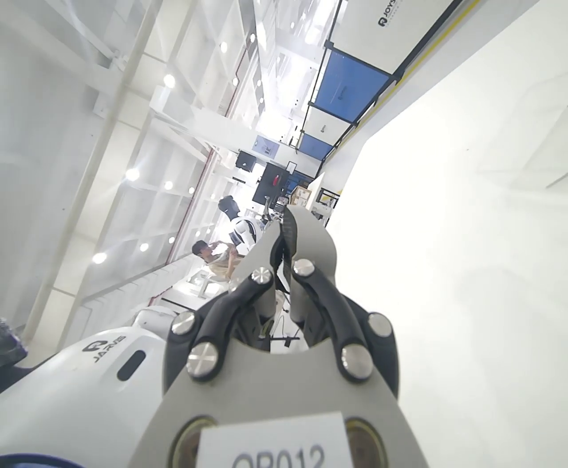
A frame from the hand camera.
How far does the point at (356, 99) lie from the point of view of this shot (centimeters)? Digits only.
322.2
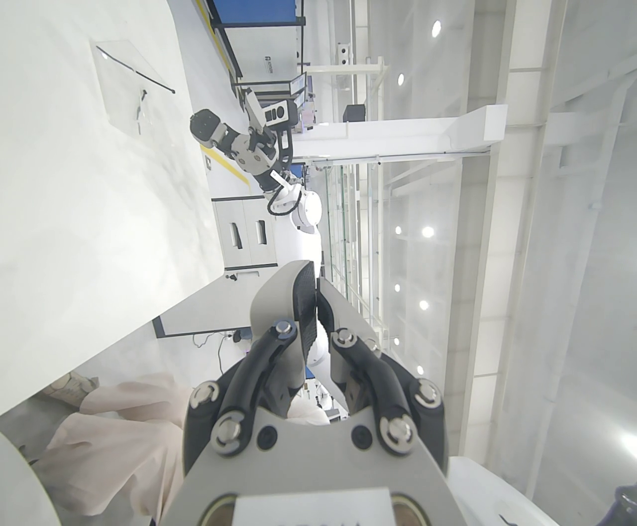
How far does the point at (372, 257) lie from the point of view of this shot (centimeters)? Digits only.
427.9
